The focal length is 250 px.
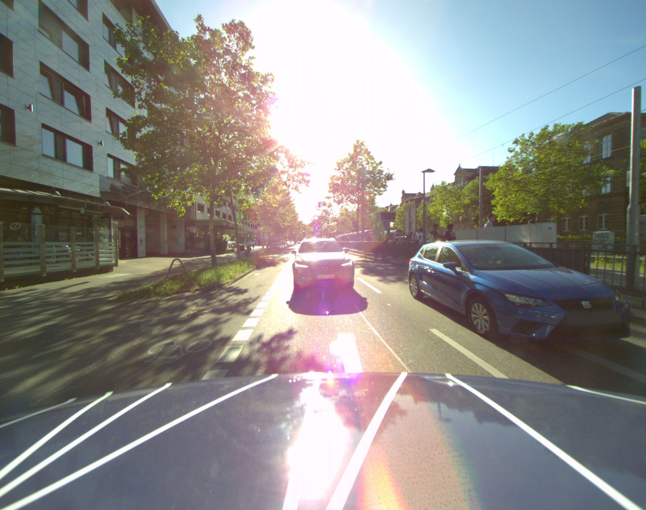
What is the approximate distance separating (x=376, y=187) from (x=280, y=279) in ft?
68.7

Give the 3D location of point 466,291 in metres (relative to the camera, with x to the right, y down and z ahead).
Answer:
(2.35, 0.60, 4.18)

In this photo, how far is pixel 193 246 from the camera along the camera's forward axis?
2977 centimetres

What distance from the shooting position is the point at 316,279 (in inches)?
299

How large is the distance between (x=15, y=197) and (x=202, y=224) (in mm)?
19894

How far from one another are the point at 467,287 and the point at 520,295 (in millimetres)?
709

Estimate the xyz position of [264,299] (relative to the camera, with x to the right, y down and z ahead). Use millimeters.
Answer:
(-1758, 1314, 7471)

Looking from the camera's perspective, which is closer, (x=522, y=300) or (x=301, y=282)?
(x=522, y=300)

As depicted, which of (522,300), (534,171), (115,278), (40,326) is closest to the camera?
(522,300)

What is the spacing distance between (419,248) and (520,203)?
2892 centimetres

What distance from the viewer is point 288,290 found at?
8719 millimetres

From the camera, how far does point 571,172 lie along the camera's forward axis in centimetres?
2691

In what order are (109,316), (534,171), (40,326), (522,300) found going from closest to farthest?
(522,300) → (40,326) → (109,316) → (534,171)

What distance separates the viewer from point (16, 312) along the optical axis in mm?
5914

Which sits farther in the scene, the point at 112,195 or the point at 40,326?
the point at 112,195

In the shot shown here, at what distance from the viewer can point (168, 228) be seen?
2925 centimetres

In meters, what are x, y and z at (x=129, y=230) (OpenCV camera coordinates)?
(-16.01, -2.01, 20.46)

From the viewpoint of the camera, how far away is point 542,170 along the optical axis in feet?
100

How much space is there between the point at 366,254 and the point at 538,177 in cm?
3003

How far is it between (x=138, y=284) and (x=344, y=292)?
25.8 feet

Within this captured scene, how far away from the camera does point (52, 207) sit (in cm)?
1162

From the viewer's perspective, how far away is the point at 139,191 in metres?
19.3

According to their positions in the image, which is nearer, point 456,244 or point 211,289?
point 211,289
